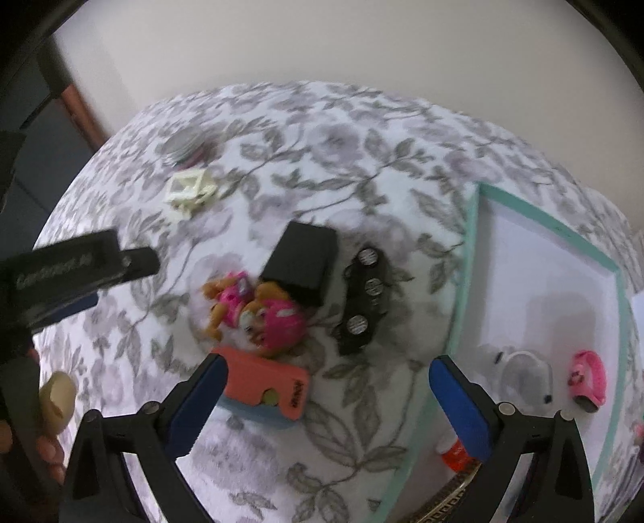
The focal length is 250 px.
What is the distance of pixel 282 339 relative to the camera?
13.7cm

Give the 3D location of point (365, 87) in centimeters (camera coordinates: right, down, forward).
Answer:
(6.3, -31.9, 30.6)

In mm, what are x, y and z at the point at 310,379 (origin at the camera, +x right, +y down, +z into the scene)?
(-10, 63, 154)

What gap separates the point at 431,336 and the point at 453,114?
32.7cm

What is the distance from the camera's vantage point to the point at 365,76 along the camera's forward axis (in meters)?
0.297

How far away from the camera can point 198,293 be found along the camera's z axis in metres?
0.185

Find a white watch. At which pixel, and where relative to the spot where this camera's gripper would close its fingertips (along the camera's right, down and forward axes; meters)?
(523, 370), offset (0.149, 0.030, 0.006)

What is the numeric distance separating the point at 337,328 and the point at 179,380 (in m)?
0.130

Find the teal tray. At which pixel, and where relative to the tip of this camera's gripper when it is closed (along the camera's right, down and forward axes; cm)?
[463, 282], offset (9.3, -3.7, 2.3)

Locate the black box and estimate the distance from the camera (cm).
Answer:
(302,264), 15.7 cm

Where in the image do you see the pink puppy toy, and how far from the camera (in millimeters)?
[258,312], 143 millimeters

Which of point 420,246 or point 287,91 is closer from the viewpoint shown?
point 420,246

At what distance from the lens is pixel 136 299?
0.189 meters

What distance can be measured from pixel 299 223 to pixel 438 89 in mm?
337

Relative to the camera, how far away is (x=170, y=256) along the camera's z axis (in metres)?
0.203

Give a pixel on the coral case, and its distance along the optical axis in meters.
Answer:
[266, 386], 0.135 meters

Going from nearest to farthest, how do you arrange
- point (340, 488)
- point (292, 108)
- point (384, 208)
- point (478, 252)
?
point (340, 488) < point (478, 252) < point (384, 208) < point (292, 108)

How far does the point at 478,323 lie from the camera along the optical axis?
6.09 inches

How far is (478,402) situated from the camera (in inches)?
2.66

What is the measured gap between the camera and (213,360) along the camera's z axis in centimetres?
9.6

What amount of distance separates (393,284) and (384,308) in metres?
0.033

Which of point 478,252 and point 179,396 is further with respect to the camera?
point 478,252
